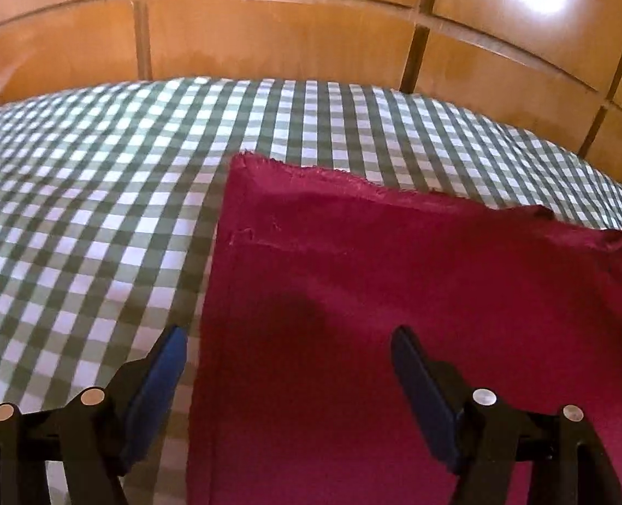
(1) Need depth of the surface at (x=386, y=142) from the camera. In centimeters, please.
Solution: about 33.5 centimeters
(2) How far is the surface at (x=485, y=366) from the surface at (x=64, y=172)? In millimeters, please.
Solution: about 367 millimeters
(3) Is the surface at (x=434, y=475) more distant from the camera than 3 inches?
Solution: yes
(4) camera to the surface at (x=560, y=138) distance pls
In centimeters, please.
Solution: about 46.7 centimeters
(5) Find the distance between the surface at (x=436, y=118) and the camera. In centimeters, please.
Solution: about 39.0 centimeters
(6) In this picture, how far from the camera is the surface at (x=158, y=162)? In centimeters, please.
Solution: about 27.4 centimeters
